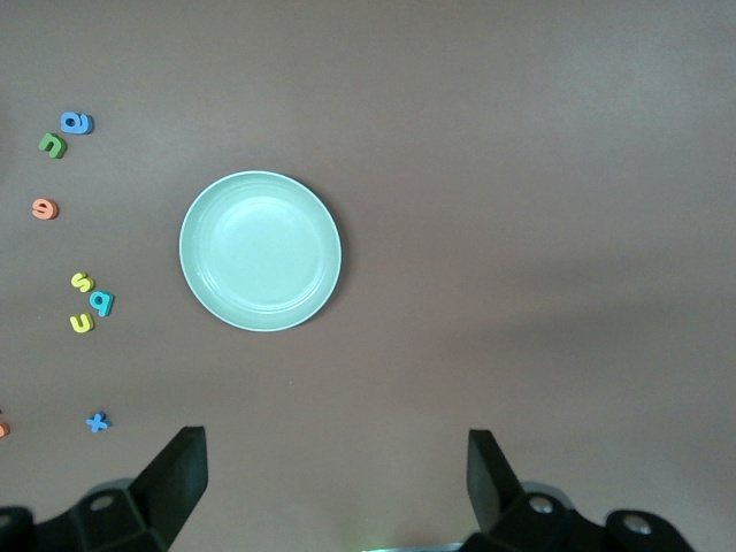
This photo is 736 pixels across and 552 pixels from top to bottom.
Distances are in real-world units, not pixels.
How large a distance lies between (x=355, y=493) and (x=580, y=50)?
64.9 centimetres

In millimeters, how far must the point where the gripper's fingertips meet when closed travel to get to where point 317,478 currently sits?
531

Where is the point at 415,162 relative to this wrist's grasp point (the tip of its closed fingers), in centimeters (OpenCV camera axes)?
(6.5, -20.0, 37.8)

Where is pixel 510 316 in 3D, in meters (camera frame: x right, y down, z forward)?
(0.182, 0.051, 0.581)

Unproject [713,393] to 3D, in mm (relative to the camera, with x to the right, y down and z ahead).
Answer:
(465, 158, 598)

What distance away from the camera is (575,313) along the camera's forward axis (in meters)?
0.58

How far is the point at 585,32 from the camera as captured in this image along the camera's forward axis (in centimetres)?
50.9

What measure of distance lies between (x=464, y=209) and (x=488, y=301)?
12.4cm

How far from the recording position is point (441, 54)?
20.32 inches

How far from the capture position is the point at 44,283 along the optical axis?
1.911ft

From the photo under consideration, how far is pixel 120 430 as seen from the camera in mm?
627

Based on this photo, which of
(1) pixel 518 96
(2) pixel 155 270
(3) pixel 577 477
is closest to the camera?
(1) pixel 518 96

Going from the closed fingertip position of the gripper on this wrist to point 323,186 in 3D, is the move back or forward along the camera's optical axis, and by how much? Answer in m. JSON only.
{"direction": "forward", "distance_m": 0.386}

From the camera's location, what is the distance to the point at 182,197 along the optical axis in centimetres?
55.6

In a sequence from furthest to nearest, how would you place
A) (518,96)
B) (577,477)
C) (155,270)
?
(577,477), (155,270), (518,96)

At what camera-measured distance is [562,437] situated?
0.62 metres

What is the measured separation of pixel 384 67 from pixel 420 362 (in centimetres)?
37.2

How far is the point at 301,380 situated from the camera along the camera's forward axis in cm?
60.5

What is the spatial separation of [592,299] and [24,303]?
2.461ft

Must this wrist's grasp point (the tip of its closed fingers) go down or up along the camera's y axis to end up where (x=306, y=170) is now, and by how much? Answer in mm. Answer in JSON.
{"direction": "up", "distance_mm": 191}

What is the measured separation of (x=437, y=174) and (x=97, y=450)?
61.2 cm

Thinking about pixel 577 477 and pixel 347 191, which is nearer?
pixel 347 191

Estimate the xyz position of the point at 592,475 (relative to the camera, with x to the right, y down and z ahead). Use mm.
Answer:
(316, 282, 628)

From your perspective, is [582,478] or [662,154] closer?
[662,154]

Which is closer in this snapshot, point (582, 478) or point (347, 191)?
point (347, 191)

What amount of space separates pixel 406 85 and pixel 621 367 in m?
0.46

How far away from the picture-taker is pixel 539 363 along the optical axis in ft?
1.95
